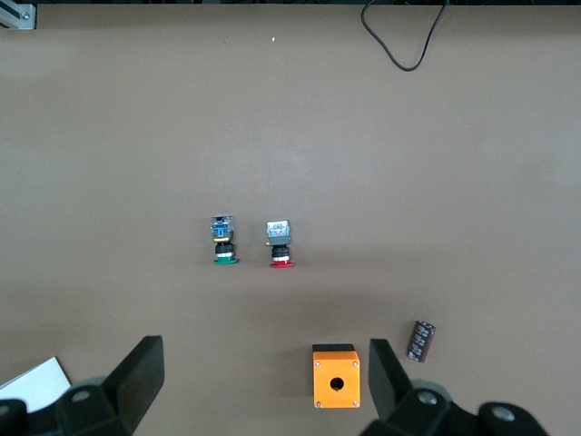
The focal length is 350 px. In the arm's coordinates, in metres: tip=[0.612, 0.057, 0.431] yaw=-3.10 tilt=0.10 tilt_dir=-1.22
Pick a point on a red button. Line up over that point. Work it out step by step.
Red button: at (280, 243)
Spot straight below the gripper: (291, 248)
Gap right in the image ≈ -0.017 m
Gap up in the image ≈ 0.011 m
Image right, in the arm's axes = (cos(yaw), sin(yaw)) = (cos(-3.10), sin(-3.10)) = (-0.999, -0.042)
Image up, in the arm's axes = (-sin(yaw), cos(yaw)) = (0.042, -0.999)
Move = gap right * image right + gap up * image up = -0.017 * (-0.999, -0.042) + 0.011 * (0.042, -0.999) = (0.017, -0.010) m
New position = tip + move = (0.612, 0.057) + (0.017, -0.010) = (0.629, 0.047) m
Distance to move = sqrt(0.017^2 + (-0.010)^2) = 0.01972 m
Lined up already (within 0.02 m)? 0.01972 < 0.02, so yes
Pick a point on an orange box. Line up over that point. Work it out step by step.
Orange box: at (336, 377)
Spot straight below the gripper: (291, 248)
Gap right in the image ≈ 0.069 m
Gap up in the image ≈ -0.198 m
Image right, in the arm's axes = (cos(yaw), sin(yaw)) = (cos(-3.10), sin(-3.10)) = (-0.999, -0.042)
Image up, in the arm's axes = (-sin(yaw), cos(yaw)) = (0.042, -0.999)
Move = gap right * image right + gap up * image up = 0.069 * (-0.999, -0.042) + (-0.198) * (0.042, -0.999) = (-0.077, 0.195) m
New position = tip + move = (0.612, 0.057) + (-0.077, 0.195) = (0.535, 0.252) m
Distance to move = sqrt((-0.077)^2 + 0.195^2) = 0.210 m
Lined up already (within 0.02 m)? 0.210 >= 0.02, so no
